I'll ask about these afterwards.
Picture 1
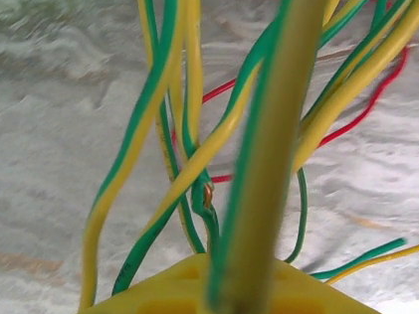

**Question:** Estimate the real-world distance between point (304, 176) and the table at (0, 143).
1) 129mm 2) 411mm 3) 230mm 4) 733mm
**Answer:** 1

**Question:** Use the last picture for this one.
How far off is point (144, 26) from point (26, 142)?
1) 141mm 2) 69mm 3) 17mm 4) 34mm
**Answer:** 2

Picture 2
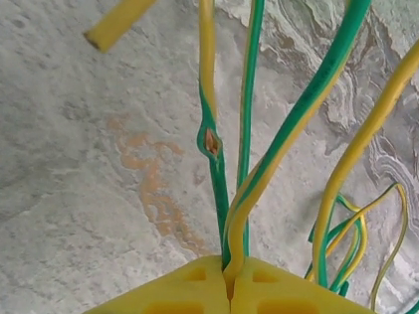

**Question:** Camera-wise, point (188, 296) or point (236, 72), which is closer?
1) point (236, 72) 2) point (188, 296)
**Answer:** 2

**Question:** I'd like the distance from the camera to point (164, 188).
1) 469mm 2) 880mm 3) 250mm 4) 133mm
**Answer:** 4

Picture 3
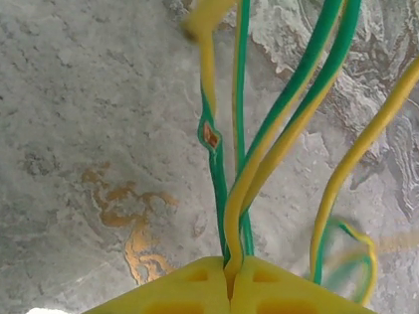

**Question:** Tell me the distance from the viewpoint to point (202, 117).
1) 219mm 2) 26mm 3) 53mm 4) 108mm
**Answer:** 4

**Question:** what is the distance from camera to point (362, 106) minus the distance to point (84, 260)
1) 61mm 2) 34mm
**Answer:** 2

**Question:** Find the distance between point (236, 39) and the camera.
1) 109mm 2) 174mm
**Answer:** 1

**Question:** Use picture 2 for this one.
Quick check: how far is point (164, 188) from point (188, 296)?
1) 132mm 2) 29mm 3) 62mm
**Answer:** 3

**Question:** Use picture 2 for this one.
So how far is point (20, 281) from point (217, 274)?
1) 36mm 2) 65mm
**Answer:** 2

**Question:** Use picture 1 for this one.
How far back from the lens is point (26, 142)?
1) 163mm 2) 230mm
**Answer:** 1

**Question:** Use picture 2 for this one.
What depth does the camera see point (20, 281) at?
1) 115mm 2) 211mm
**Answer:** 1

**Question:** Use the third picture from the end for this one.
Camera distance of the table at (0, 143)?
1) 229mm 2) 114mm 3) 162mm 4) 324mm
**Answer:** 3

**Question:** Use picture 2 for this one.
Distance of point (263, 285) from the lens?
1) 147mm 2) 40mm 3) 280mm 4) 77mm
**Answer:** 4

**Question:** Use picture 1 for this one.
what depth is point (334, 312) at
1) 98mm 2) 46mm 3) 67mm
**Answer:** 3

